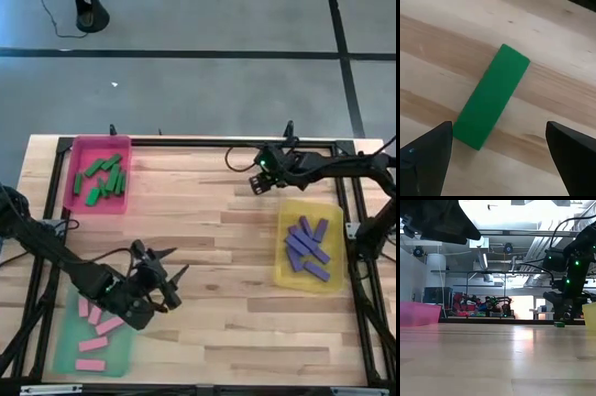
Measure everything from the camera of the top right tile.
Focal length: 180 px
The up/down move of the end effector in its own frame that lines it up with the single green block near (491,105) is 0.2 inches up.
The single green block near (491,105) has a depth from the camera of 5.1 inches.
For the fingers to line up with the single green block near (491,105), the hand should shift 0.3 inches left.
